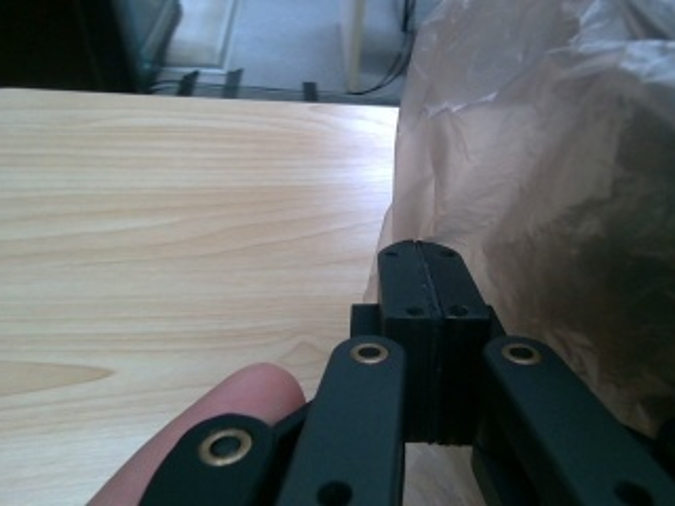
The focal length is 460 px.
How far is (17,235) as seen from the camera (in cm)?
22.6

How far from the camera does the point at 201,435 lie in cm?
5.9

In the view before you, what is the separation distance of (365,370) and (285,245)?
0.167 meters

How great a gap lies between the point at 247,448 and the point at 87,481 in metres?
0.133

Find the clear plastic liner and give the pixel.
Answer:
(627, 211)

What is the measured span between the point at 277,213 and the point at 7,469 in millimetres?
148

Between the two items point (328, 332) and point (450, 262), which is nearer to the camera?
point (450, 262)

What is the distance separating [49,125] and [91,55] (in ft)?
3.057

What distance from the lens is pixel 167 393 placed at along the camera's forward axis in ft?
0.587

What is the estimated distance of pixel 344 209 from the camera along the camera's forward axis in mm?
252

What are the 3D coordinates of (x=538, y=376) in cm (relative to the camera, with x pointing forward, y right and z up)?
(6.5, 3.0, -1.8)

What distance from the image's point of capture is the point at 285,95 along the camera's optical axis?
1.518 meters

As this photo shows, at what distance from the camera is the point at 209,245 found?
0.228 metres

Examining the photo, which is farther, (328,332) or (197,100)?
(197,100)

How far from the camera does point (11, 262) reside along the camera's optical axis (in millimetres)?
215

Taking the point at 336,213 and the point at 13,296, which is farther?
the point at 336,213

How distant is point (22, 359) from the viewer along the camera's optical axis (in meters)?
0.185

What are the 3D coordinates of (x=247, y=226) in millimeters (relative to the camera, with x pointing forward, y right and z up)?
(238, -45, 13)
